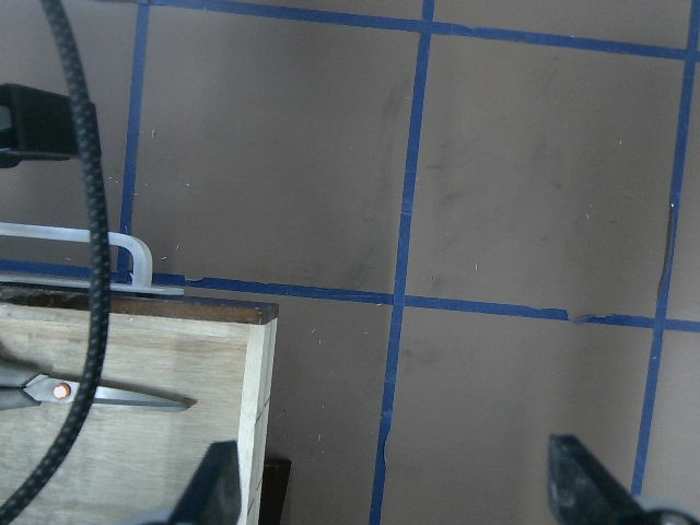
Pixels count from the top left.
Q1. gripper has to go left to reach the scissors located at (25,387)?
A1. yes

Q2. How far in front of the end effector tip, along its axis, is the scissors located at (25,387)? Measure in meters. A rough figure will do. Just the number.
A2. 0.16

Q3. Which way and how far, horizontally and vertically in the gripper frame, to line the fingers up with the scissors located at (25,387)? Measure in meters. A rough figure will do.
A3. left by 0.22 and down by 0.04

